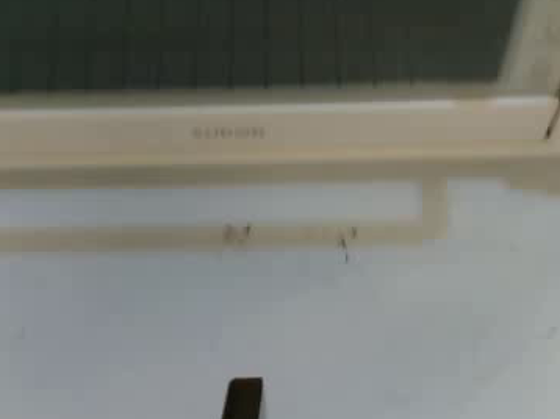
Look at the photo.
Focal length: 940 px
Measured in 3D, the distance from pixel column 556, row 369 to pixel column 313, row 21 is 25.1 cm.
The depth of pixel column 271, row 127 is 58.8 cm.
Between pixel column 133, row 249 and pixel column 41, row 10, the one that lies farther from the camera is pixel column 133, row 249.
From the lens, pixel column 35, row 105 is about 58.0 cm away.
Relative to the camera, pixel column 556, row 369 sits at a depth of 56.2 cm.
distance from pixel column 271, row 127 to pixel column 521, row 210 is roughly 17.6 cm
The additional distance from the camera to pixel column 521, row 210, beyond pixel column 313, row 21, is 9.3 cm.
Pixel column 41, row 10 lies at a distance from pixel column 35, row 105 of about 7.8 cm.
